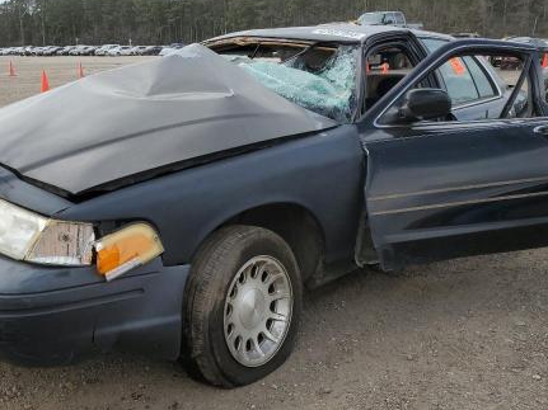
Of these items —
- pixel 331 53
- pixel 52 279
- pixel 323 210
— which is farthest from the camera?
pixel 331 53

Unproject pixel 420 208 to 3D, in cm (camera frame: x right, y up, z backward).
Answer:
(77, -2, -351)

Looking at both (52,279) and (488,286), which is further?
(488,286)

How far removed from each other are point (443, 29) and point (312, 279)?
81.1m

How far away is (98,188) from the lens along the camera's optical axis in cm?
245

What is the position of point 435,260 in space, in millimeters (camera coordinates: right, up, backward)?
(884, -308, -3656)

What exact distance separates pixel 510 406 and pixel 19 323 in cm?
212

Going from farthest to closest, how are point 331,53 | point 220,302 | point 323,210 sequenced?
point 331,53
point 323,210
point 220,302

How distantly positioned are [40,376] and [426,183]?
2.17 meters

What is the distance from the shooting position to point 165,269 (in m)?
2.57

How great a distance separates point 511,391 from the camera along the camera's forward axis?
308cm

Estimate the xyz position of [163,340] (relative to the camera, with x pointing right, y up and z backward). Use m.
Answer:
(-0.44, -0.54, -2.59)

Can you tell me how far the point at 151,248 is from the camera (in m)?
2.51

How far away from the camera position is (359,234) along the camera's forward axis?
11.5 ft

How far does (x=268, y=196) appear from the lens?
2.95m

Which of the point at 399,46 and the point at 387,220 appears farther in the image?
the point at 399,46

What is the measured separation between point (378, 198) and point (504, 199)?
3.07 ft

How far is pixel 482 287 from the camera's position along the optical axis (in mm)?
4385

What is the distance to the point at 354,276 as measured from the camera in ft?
14.6

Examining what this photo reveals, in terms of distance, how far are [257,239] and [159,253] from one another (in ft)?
1.66

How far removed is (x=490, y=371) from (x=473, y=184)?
1048 millimetres

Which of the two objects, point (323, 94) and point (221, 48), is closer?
point (323, 94)

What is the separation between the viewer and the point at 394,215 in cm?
343
